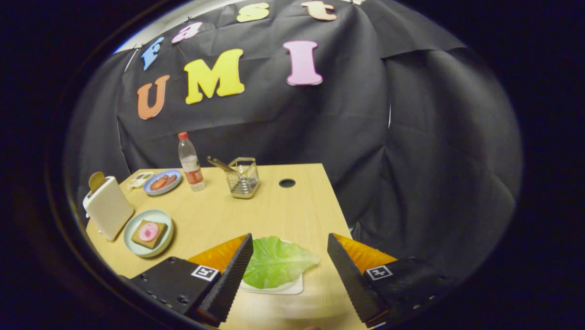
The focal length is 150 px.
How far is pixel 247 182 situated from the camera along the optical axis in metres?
0.45

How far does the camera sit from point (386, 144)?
70.4cm

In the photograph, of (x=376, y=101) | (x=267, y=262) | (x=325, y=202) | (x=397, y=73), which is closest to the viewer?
(x=267, y=262)

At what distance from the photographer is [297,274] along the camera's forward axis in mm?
190

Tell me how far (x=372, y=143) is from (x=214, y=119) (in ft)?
2.76

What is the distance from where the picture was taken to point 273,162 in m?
0.81

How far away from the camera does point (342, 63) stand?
1.867 feet

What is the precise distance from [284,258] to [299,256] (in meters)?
0.03

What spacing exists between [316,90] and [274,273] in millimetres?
774

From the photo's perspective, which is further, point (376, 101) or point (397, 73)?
point (376, 101)

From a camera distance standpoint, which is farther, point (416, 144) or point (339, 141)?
point (339, 141)

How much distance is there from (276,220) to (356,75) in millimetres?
796

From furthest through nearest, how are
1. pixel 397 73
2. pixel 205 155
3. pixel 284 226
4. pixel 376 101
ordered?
pixel 205 155
pixel 376 101
pixel 397 73
pixel 284 226

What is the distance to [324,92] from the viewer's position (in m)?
0.65

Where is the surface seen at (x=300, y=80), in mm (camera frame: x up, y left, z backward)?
(452, -36, -620)

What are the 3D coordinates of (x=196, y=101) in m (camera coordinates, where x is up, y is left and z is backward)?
(0.403, 0.528, -0.655)

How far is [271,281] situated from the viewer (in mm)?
174

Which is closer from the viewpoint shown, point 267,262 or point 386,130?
point 267,262

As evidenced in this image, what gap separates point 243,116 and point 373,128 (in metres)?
0.66

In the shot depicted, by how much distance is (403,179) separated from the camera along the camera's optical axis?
57.7 centimetres

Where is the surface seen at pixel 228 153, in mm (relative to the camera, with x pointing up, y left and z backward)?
(73, 343, -772)

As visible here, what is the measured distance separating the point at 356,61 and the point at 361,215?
1.06 metres

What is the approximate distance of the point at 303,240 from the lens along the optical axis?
0.28m
